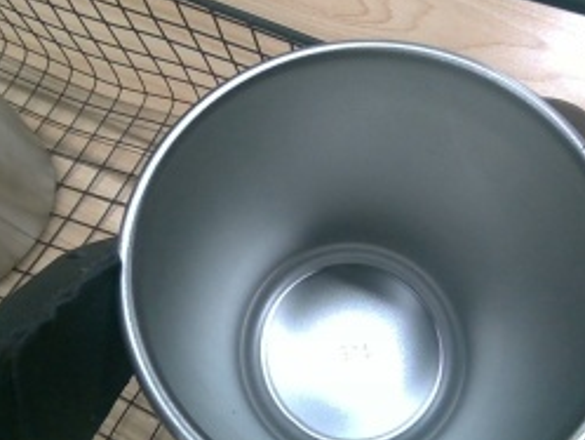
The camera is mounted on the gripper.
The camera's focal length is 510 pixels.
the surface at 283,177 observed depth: 106 millimetres
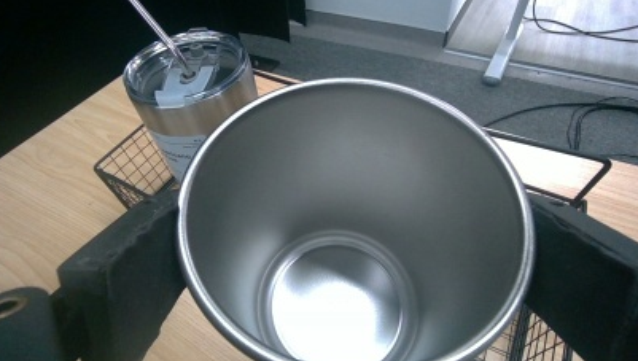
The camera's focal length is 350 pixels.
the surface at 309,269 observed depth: 126 millimetres
